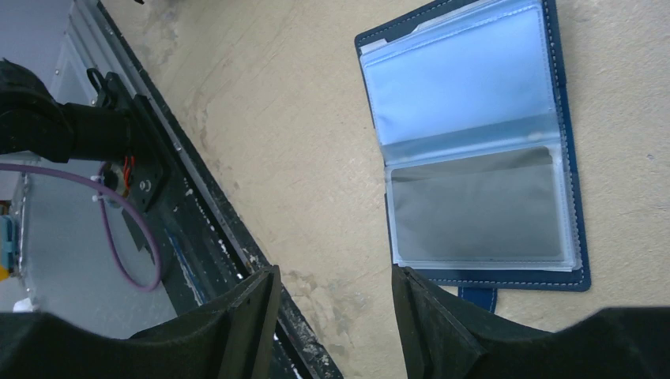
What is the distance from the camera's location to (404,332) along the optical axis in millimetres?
125

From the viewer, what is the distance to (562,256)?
163 millimetres

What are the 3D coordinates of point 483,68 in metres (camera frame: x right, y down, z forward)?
(0.070, -0.063, 0.169)

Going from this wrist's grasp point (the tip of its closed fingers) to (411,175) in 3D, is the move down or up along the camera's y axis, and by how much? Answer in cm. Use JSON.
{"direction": "up", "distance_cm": 3.7}

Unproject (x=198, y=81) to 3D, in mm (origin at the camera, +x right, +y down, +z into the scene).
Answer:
(-146, -116, 350)

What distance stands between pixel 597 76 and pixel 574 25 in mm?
28

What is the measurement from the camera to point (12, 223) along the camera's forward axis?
2.383ft

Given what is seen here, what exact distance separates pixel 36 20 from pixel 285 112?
529mm

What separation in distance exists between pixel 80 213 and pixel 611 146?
2.113 feet

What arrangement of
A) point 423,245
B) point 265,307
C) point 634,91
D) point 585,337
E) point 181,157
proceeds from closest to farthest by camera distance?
point 585,337, point 265,307, point 634,91, point 423,245, point 181,157

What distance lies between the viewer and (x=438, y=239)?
0.645 ft

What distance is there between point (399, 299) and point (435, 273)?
73 mm

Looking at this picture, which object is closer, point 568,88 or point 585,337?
point 585,337

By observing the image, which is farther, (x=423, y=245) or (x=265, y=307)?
(x=423, y=245)

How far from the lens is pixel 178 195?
1.212ft

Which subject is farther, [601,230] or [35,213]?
[35,213]

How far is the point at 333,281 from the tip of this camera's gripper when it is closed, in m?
0.113

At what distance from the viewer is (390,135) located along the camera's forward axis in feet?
0.680

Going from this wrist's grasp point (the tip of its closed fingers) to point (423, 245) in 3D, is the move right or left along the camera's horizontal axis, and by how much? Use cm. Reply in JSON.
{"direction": "right", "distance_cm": 5.1}

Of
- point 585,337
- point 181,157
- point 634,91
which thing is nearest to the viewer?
point 585,337

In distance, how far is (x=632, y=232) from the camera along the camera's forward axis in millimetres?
154

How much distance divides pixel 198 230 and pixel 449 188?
0.861 ft

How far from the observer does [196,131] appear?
35.5 centimetres

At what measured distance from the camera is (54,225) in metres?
0.597

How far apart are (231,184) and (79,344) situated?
29.4 cm

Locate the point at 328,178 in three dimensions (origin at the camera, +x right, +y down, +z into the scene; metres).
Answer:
(-0.010, -0.012, 0.255)

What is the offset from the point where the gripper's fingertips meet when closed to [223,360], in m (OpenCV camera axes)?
(-0.024, 0.011, -0.073)
